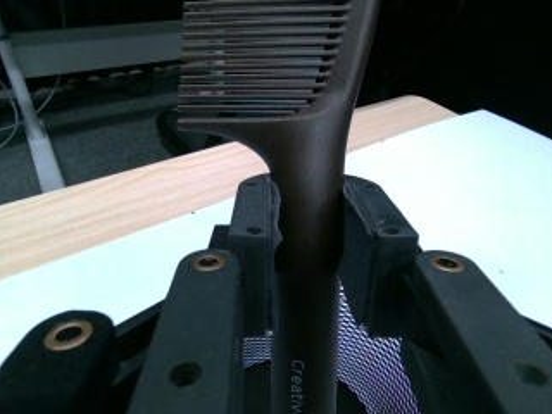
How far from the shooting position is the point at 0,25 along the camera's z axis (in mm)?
1108

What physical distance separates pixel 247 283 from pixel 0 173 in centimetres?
150.2

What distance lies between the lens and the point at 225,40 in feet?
0.313

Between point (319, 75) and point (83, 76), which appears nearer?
point (319, 75)

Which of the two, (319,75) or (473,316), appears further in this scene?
(319,75)

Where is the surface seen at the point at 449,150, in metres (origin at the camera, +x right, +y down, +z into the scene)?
(0.174, -0.056, 0.372)

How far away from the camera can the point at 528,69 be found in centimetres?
77.0

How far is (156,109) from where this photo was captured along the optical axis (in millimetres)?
1672

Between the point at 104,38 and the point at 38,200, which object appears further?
the point at 104,38

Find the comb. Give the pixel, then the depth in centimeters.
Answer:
[307, 164], 9.6 centimeters

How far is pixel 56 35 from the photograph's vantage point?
4.068 feet

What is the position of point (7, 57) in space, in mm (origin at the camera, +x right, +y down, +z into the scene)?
(-828, -461, 1160)

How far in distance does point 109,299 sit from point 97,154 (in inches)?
52.11

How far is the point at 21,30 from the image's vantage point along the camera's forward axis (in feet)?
3.981

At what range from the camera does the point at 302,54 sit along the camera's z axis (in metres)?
0.094

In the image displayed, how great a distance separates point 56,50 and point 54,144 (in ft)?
1.099

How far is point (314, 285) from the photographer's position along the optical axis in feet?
0.331

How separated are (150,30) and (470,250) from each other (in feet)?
4.754
